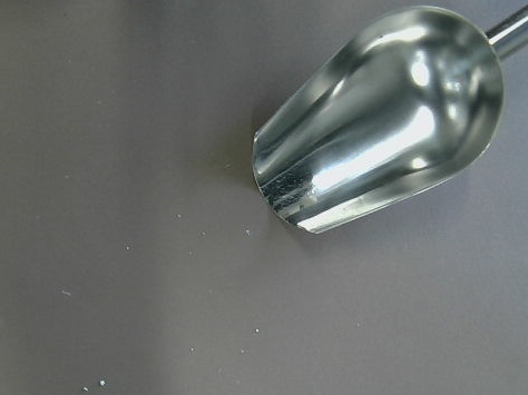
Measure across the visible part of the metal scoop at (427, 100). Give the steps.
Physical size ≈ 9.8 cm
Edge pixels: (364, 30), (478, 156)
Size in pixels = √((478 - 364)² + (156 - 30)²) = 170 px
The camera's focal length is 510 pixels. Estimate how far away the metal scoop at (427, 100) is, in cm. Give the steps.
Distance from the camera = focal length · physical size / size in pixels = 510 · 9.8 / 170 = 29.4 cm
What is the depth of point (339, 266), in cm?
33.1
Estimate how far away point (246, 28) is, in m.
0.318
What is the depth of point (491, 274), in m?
0.338
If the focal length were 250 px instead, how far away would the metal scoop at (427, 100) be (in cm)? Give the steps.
Distance from the camera = focal length · physical size / size in pixels = 250 · 9.8 / 170 = 14.4 cm
